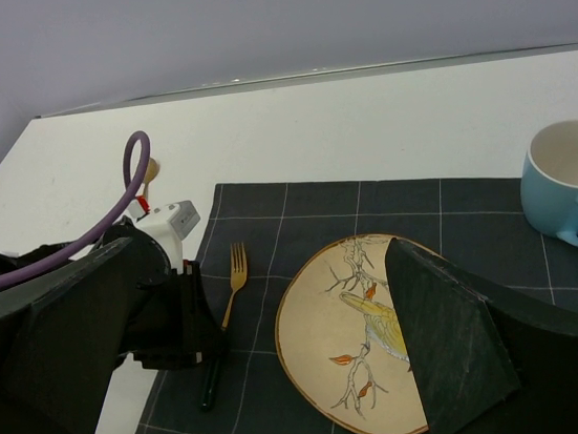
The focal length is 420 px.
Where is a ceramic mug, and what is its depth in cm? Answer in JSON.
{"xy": [572, 186], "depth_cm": 34.3}
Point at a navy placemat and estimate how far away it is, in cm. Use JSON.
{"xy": [469, 220], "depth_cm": 45.9}
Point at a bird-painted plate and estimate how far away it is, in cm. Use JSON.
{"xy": [341, 347], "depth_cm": 41.3}
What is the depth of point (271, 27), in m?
0.684
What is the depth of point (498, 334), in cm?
7.6
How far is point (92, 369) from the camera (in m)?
0.110
